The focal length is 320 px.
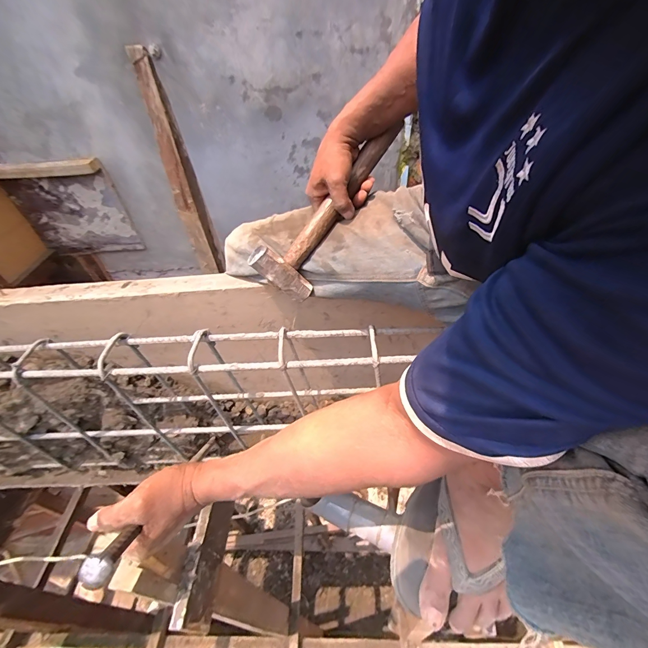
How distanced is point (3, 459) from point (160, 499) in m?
0.67

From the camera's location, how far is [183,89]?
1.02m

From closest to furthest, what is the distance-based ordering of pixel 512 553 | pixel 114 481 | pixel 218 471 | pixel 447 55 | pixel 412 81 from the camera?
pixel 447 55 → pixel 512 553 → pixel 218 471 → pixel 412 81 → pixel 114 481

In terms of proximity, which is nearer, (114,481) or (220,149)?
(114,481)

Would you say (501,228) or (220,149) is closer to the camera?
(501,228)

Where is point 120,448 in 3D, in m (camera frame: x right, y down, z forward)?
(-0.428, 0.262, 0.677)

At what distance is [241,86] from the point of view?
1047 mm

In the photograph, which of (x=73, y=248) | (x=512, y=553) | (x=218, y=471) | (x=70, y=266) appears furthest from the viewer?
(x=70, y=266)

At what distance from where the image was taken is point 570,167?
0.12 m

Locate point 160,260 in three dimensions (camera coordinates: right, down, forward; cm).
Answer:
(-75.2, -29.0, 148.1)

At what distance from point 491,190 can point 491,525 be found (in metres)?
0.33

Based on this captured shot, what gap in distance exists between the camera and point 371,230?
1.487ft

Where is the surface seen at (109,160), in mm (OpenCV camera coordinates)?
(-779, -592, 1166)

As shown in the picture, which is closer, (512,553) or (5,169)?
(512,553)

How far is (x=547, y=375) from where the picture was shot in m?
0.13

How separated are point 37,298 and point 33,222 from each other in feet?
3.64

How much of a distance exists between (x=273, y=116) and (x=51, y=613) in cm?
164.6

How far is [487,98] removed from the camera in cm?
18.6

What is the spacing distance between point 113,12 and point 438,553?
1.41 meters

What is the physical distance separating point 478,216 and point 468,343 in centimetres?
8.3

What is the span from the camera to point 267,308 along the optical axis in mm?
594

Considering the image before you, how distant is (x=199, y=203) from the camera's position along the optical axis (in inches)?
29.26

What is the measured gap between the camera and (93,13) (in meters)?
0.91
